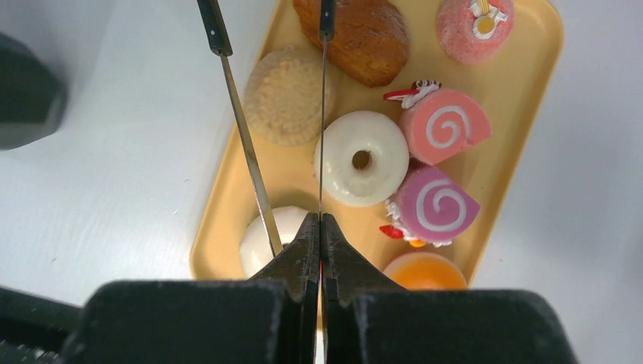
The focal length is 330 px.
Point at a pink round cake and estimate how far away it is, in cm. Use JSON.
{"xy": [474, 32], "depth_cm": 23.1}
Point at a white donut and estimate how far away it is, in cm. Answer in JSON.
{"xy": [365, 136], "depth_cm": 22.7}
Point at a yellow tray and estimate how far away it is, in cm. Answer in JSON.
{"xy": [505, 83], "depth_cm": 26.8}
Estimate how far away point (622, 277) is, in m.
0.30
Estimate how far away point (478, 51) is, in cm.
24.0
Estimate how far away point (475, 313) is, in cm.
3.3
